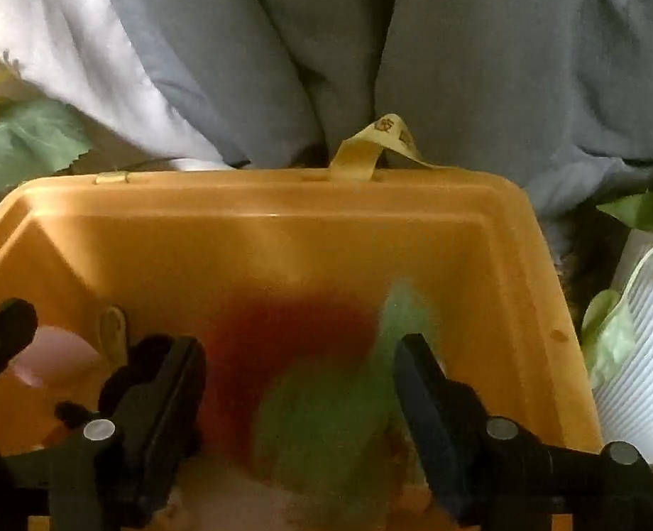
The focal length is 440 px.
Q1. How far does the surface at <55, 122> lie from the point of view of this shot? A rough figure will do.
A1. approx. 0.24 m

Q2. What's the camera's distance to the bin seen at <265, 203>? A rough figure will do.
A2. approx. 0.21 m

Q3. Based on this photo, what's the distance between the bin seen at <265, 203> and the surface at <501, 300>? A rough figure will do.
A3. approx. 0.12 m

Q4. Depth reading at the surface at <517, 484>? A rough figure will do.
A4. approx. 0.07 m

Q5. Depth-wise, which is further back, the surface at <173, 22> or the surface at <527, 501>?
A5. the surface at <173, 22>

